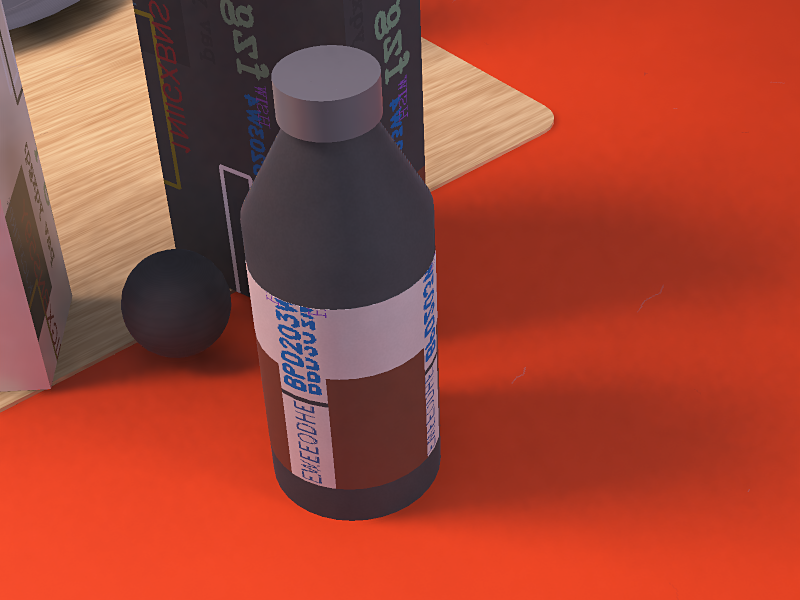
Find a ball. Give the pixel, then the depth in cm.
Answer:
(176, 303), 49.4 cm

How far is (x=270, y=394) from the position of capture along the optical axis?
17.35 inches

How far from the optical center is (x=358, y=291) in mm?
397

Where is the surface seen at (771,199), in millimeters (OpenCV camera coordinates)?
(155, -42, 586)

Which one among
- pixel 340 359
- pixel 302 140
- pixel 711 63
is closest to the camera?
pixel 302 140

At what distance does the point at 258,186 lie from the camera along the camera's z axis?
402 mm

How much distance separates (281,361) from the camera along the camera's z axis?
0.42m

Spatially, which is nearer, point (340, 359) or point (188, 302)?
point (340, 359)

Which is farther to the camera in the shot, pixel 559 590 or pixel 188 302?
pixel 188 302

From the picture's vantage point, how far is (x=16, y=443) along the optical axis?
1.612ft

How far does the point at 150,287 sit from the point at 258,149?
0.06 meters

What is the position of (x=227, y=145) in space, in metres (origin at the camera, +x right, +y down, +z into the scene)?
(-0.061, -0.055, 0.501)

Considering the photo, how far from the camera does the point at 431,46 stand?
2.269ft

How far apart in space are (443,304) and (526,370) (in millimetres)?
49

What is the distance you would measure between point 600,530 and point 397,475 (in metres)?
0.07

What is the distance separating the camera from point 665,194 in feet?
1.94

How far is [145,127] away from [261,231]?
0.26 m

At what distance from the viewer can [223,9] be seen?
0.46 meters
